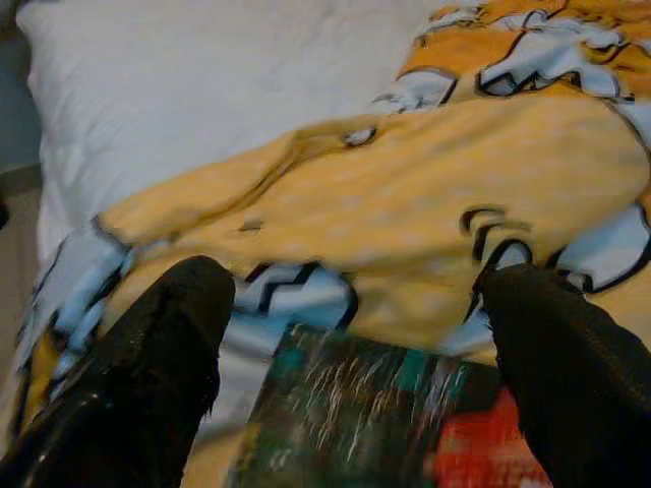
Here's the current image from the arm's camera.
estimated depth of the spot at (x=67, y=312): 23.1 centimetres
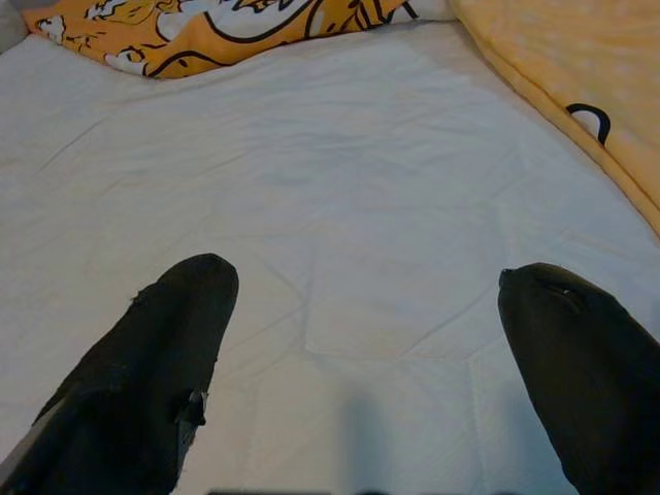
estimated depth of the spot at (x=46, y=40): 78.9 centimetres
